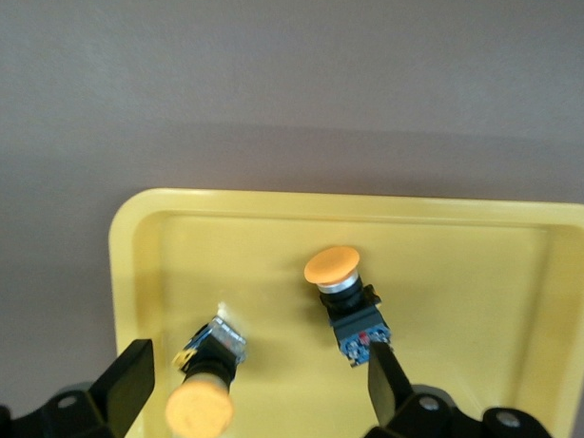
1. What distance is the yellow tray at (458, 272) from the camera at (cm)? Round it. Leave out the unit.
27
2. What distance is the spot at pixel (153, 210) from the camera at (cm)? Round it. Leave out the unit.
23
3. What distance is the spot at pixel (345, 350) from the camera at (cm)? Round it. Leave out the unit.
25
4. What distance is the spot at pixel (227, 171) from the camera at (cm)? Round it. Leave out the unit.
25
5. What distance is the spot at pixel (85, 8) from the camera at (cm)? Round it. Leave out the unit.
23
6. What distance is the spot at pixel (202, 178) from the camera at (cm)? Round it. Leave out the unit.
25
